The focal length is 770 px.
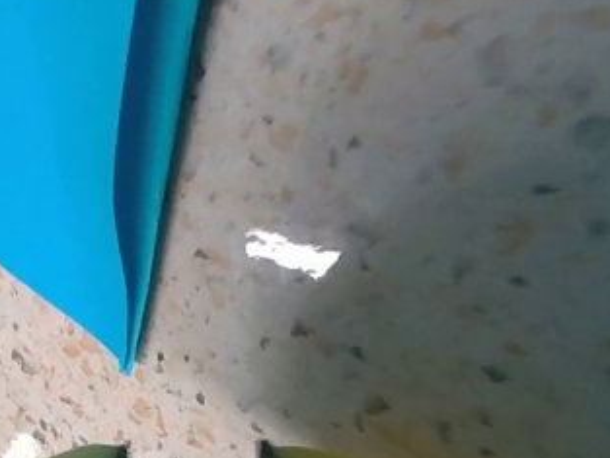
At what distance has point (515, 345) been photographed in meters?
0.083

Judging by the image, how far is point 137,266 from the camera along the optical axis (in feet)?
0.349

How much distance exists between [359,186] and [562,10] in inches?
1.07

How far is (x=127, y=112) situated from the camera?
0.319ft

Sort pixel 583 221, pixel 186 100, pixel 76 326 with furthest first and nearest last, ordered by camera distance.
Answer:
pixel 76 326 → pixel 186 100 → pixel 583 221

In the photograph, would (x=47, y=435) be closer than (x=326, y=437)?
No

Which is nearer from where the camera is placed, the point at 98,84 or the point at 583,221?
the point at 583,221

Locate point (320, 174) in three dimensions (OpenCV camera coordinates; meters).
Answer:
(0.002, -0.006, 0.089)

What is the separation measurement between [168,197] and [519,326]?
0.153 ft

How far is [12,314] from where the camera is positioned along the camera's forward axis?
129 millimetres

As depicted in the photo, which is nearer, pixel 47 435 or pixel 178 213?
pixel 178 213

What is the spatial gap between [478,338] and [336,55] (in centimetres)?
3.4

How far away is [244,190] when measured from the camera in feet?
0.312

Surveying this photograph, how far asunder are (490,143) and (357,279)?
0.073 feet

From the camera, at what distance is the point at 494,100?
76 mm

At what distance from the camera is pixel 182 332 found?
0.353ft

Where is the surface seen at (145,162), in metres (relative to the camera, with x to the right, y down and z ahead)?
(-0.021, -0.009, 0.099)

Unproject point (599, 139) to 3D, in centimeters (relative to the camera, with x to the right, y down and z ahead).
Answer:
(2.6, -0.8, 7.3)

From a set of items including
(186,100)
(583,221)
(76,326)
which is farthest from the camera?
(76,326)

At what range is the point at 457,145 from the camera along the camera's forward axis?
80 millimetres

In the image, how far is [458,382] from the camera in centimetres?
8.7

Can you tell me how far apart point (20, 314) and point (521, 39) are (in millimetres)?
94
